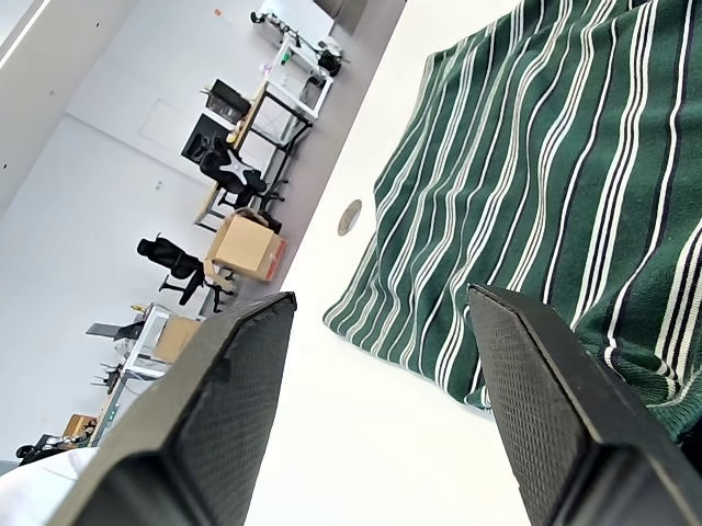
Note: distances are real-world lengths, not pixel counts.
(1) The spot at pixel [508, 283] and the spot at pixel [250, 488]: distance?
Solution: 166 millimeters
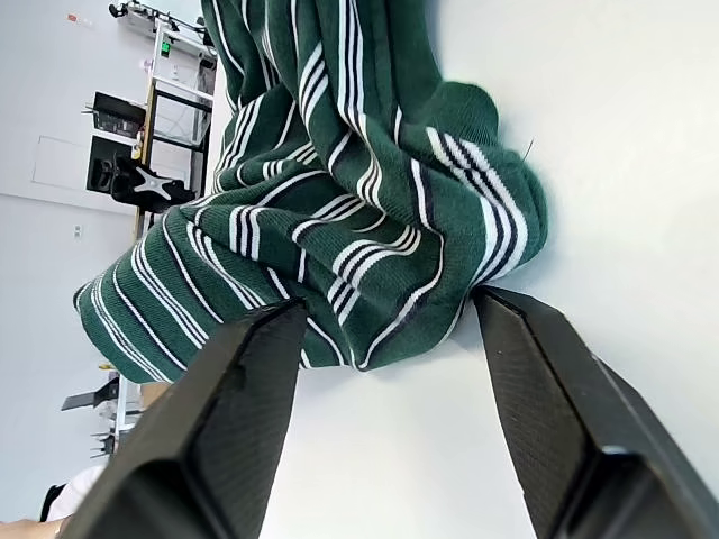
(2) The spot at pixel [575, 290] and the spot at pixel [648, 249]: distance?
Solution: 17 millimeters
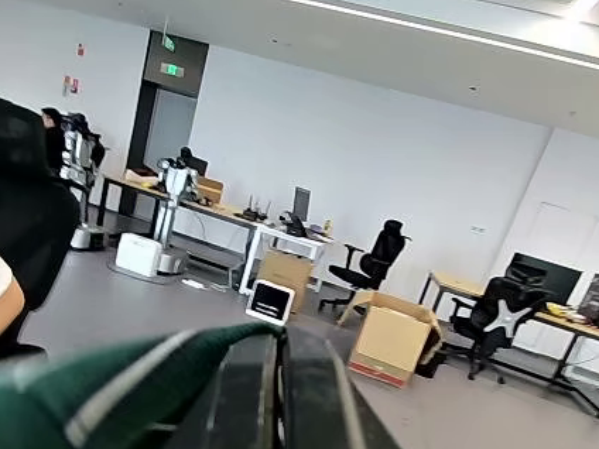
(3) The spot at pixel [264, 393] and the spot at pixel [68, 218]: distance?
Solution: 1212 millimeters
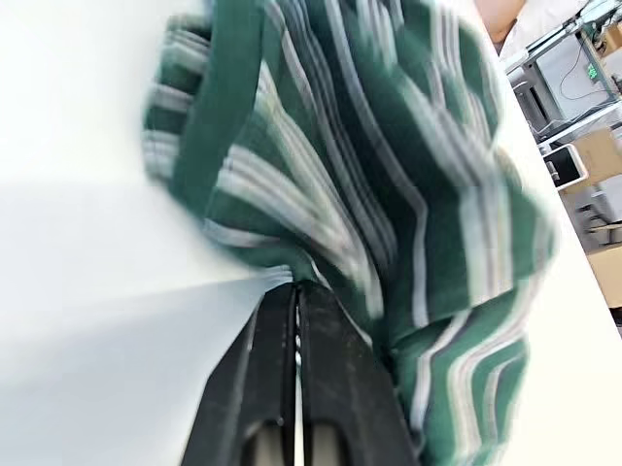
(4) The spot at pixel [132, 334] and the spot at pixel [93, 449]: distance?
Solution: 31 millimeters
